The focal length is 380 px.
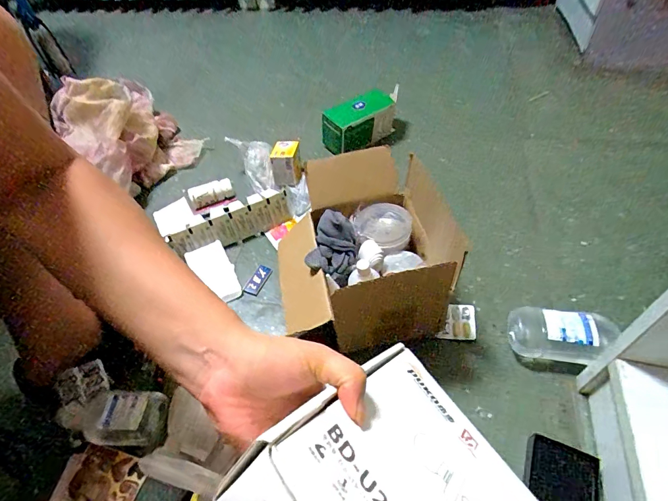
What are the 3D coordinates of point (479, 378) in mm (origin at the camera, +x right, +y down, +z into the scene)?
(192, 170, 502)

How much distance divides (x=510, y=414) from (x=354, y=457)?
34.0 centimetres

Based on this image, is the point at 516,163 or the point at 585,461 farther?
the point at 516,163

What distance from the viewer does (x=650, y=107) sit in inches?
15.87

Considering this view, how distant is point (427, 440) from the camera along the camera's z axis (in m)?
0.269

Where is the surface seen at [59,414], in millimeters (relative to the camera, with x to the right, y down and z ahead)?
(-336, 201, 464)

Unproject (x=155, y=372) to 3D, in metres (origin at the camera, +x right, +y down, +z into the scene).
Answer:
(-0.239, 0.163, 0.506)

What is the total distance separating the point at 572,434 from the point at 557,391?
5.0 centimetres

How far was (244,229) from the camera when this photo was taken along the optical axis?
0.658m

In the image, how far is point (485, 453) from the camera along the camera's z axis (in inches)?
11.69

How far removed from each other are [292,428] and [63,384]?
0.426 meters

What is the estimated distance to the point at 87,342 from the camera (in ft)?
1.623

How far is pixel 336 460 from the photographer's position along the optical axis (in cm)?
20.9

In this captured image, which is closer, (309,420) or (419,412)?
(309,420)

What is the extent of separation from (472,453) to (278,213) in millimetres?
486

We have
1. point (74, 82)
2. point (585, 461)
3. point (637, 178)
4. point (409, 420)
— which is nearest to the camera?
point (409, 420)

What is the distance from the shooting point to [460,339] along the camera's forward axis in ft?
1.740

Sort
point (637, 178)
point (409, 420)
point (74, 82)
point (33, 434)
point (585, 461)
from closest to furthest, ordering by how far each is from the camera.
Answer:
point (409, 420), point (585, 461), point (33, 434), point (637, 178), point (74, 82)

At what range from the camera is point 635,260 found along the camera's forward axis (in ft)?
1.874

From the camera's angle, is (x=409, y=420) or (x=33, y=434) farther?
(x=33, y=434)

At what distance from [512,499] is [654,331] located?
232mm

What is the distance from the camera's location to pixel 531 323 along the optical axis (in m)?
0.501

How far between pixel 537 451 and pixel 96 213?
50.0cm
